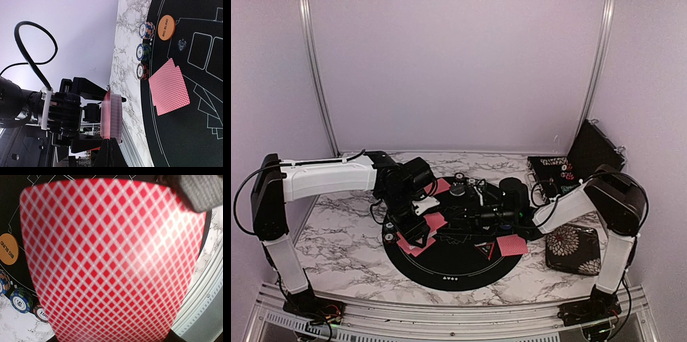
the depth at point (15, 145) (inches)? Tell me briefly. Roughly 103.4 inches from the viewpoint.
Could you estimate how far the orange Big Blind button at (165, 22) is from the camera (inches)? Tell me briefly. It's roughly 7.3 inches from the lens.
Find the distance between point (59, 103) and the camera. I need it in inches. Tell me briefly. Maybe 3.6 inches.
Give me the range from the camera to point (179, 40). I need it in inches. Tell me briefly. I'd say 6.3 inches.
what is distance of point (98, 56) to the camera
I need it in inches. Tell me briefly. About 25.4 inches.
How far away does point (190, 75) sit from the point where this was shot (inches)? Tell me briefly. The camera is 5.6 inches from point (190, 75).
